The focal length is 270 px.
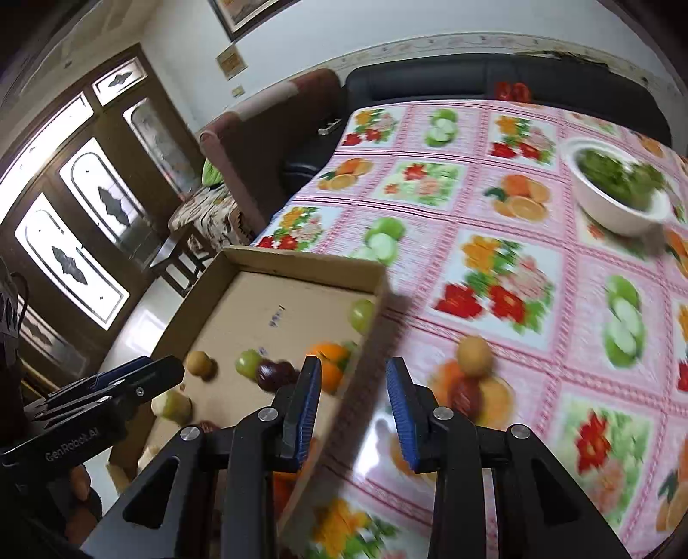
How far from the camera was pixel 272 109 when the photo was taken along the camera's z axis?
1056 mm

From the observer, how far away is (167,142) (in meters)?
2.073

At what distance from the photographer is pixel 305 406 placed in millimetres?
85

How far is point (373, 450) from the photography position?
152 millimetres

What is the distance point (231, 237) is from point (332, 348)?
1.649 m

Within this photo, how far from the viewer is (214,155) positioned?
1.008m

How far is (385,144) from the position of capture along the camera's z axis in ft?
1.194

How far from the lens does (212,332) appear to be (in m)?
0.258

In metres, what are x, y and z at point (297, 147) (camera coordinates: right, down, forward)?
(-0.293, -0.813, 1.270)

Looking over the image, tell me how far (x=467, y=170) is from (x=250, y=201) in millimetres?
1173

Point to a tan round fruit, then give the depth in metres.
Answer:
[473, 357], 0.149 metres

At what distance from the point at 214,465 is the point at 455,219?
272mm

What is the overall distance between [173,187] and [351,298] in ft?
10.493

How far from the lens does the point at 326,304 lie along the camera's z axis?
0.770ft

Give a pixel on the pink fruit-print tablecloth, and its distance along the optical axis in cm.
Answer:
(507,240), 21.2 cm

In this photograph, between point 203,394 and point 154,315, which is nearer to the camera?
point 203,394

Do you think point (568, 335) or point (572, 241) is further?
point (572, 241)

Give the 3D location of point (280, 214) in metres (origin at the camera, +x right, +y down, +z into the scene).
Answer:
(-0.103, -0.119, 0.366)

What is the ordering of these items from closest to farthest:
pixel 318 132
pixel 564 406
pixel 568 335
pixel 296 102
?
pixel 564 406 → pixel 568 335 → pixel 296 102 → pixel 318 132
